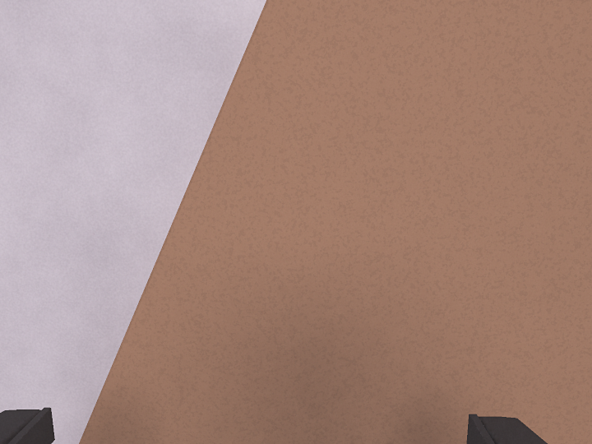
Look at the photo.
Along the viewing direction, how far away is the spot at (479, 349)? about 11.9 centimetres
Need to know if the spot at (159, 372) is further from the camera than the spot at (489, 56). (Y/N) Y
distance the box at (377, 236) and the spot at (159, 372) about 7.5 centimetres
Depth of the box at (377, 236) from the viewer? about 11.5 centimetres
When you look at this picture and think about how far things are from the camera, which would you say is nearer, the spot at (164, 32) or the spot at (447, 60)? the spot at (447, 60)
Depth reading at the spot at (356, 325)? about 12.0 centimetres
How far back from the lens is the spot at (150, 288)? about 12.1 centimetres
